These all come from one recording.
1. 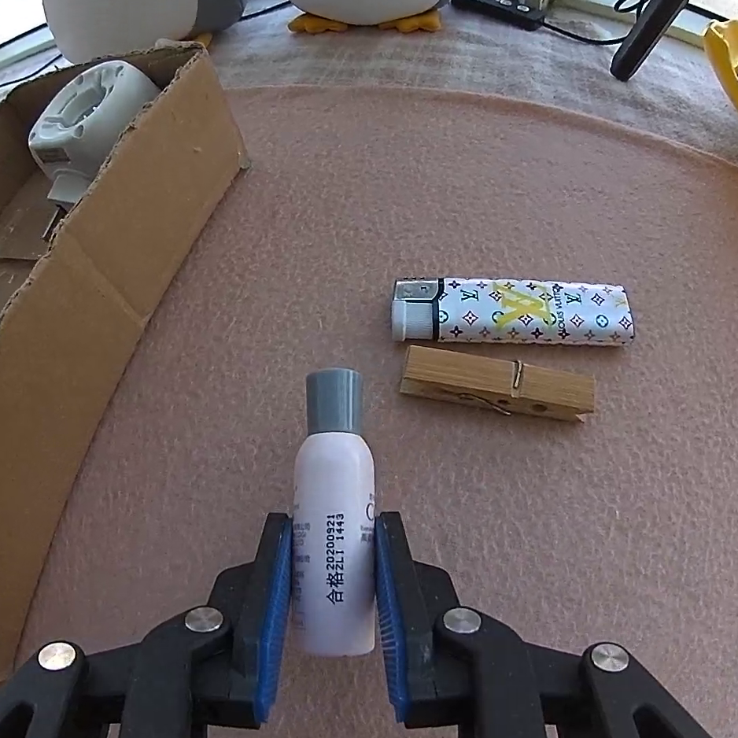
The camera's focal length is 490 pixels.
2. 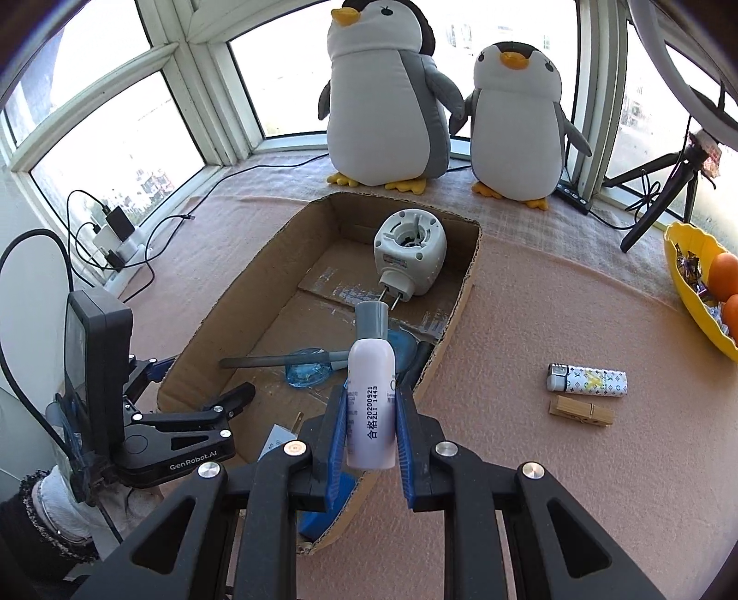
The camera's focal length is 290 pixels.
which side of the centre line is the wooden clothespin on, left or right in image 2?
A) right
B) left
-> A)
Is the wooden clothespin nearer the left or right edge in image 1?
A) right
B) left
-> A)
